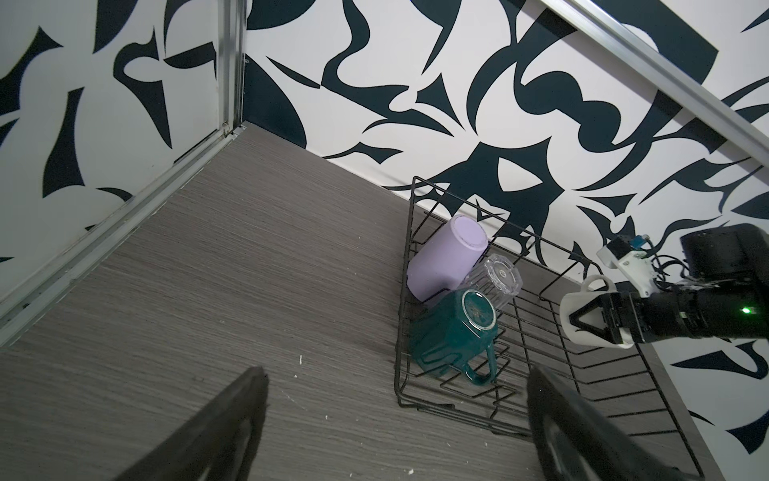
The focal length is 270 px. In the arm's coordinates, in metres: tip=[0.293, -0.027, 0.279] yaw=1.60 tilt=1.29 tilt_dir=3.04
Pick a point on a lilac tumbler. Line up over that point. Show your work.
Lilac tumbler: pixel (441, 264)
Going straight down, the gripper lands at: (278, 474)
Error right in the picture ≈ 0.149 m
Error up in the picture ≈ 0.210 m
Picture right, in the arm's axes = (cos(yaw), sin(yaw)) = (cos(1.60), sin(1.60)) = (-0.029, 1.000)
Picture up, in the arm's axes = (-sin(yaw), cos(yaw)) = (-1.000, -0.029)
Move = error right × picture right + error up × picture up = 0.149 × (-0.029, 1.000) + 0.210 × (-1.000, -0.029) = (-0.214, 0.143) m
Target = tip + move = (0.293, -0.027) + (-0.214, 0.143) = (0.079, 0.116) m
Distance to move = √((-0.214)² + 0.143²) = 0.257 m
Lined up before moving (within 0.02 m)? 0.257 ≥ 0.02, so no
